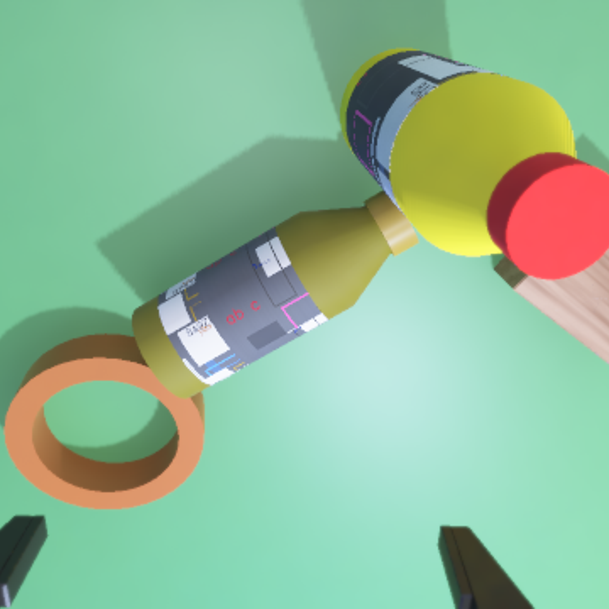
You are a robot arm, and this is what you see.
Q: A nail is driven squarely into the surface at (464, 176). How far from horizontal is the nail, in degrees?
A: 26 deg.
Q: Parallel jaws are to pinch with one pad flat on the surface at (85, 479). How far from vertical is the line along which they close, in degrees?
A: 89 deg.
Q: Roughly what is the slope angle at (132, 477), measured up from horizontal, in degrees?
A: 90 deg.
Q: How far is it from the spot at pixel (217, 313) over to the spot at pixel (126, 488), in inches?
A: 5.5 inches.
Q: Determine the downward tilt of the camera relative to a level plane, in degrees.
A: 62 deg.
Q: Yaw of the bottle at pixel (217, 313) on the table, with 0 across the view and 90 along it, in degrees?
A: 30 deg.
